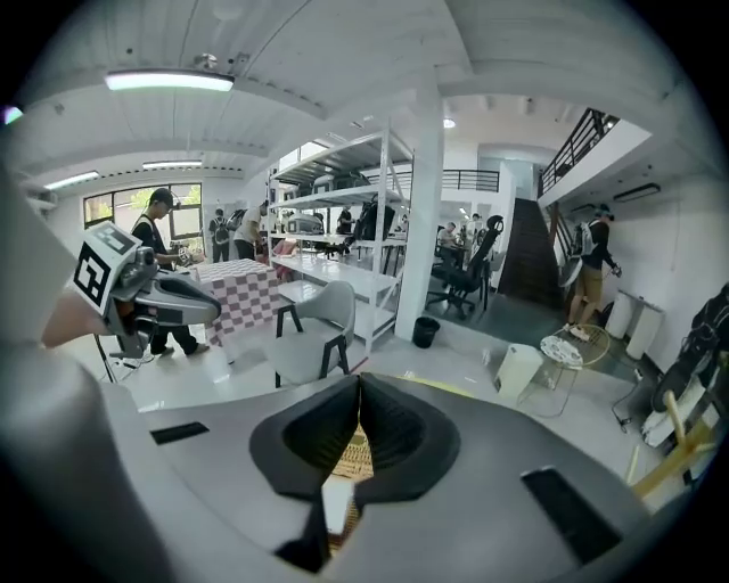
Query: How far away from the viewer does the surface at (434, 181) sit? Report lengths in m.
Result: 1.313 m
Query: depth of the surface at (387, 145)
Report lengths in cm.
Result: 103.2 cm
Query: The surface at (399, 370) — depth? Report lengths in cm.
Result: 143.1 cm
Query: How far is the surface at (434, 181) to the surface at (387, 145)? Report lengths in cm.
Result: 53.9 cm
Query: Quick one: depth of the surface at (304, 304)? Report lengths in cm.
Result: 113.4 cm
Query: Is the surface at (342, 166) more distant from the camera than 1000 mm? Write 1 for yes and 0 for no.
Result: 1
